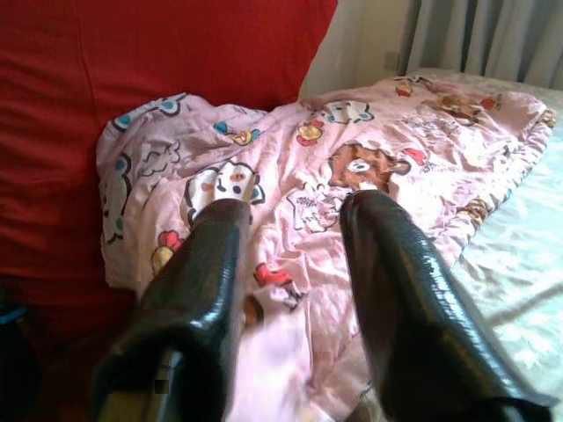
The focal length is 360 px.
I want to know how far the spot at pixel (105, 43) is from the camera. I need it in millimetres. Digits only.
663
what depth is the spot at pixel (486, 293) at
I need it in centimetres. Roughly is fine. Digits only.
55
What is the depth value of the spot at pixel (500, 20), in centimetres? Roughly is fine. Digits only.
136
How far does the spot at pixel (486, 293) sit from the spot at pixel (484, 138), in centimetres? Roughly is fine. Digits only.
57
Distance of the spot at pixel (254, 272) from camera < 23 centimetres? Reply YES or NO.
NO
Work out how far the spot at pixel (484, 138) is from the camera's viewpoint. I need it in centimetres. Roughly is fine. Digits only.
96
